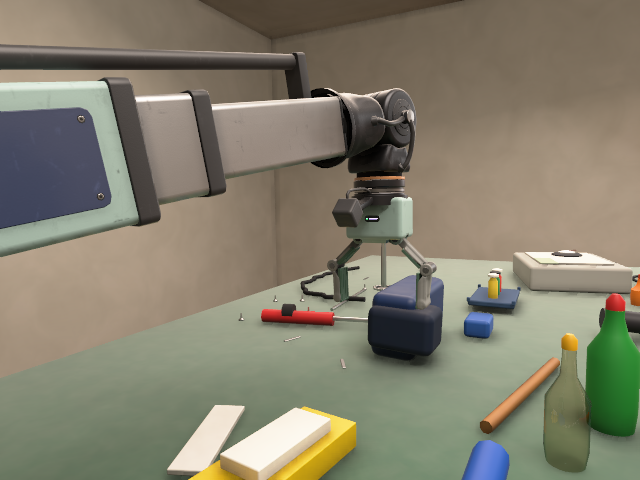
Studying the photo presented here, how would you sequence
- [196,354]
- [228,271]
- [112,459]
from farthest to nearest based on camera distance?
[228,271], [196,354], [112,459]

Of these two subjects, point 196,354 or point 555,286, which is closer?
point 196,354

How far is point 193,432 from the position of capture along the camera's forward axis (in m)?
0.67

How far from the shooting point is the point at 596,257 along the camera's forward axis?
1.75 m

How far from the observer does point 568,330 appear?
114.9 centimetres

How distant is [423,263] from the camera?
0.55 m

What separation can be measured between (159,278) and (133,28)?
1729 mm

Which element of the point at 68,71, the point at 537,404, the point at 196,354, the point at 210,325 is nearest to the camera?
the point at 537,404

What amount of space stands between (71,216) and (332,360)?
2.500ft

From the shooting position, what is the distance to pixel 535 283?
5.294ft

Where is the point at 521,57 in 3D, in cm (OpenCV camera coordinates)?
(156.5, -141.8, 355.0)

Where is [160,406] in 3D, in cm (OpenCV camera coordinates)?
(-26.5, 27.7, 76.0)

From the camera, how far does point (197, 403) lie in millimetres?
769

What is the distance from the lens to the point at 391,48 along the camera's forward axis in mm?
4007

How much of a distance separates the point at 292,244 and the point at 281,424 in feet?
13.35

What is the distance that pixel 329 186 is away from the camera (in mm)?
4397

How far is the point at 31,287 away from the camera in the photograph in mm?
2523

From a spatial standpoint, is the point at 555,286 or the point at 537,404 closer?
the point at 537,404

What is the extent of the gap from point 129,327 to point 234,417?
2704 mm

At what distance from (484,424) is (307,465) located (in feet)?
0.92

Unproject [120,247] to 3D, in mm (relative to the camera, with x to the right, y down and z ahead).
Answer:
(-1325, 50, 3035)

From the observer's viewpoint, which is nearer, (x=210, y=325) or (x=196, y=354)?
(x=196, y=354)

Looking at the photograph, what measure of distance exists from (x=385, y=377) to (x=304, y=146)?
57.7 cm
